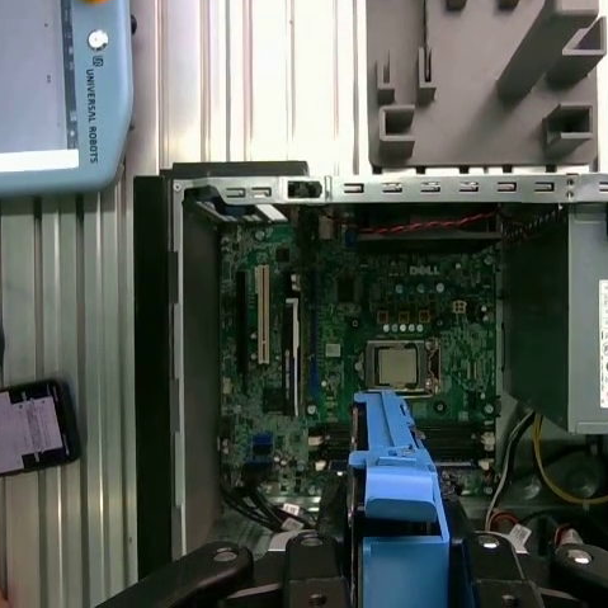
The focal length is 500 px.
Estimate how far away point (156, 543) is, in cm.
29.1
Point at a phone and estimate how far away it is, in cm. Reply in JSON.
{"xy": [19, 429], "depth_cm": 45.2}
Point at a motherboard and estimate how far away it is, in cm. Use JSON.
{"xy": [326, 321], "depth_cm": 44.4}
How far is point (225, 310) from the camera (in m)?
0.445
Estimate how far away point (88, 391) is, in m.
0.462
